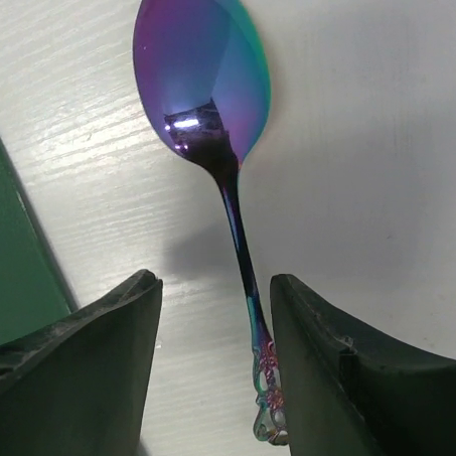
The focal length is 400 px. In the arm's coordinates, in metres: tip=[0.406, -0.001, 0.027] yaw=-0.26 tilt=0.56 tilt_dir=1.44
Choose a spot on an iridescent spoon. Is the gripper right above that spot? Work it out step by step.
Iridescent spoon: at (199, 61)
Spot straight below the gripper: (218, 262)
Offset right in the picture ≈ -0.005 m
Offset up in the picture ≈ 0.076 m
Picture right, in the arm's axes = (cos(yaw), sin(yaw)) = (cos(-0.26), sin(-0.26)) = (0.966, -0.257)
Picture up, in the arm's axes = (-sin(yaw), cos(yaw)) = (0.257, 0.966)
Move = offset right × picture right + offset up × picture up = -0.005 × (0.966, -0.257) + 0.076 × (0.257, 0.966) = (0.015, 0.075) m
Target = tip + move = (0.406, -0.001) + (0.015, 0.075) = (0.421, 0.074) m
Length of the move = √(0.015² + 0.075²) = 0.076 m
Lined up (within 0.02 m)? 0.076 ≥ 0.02, so no
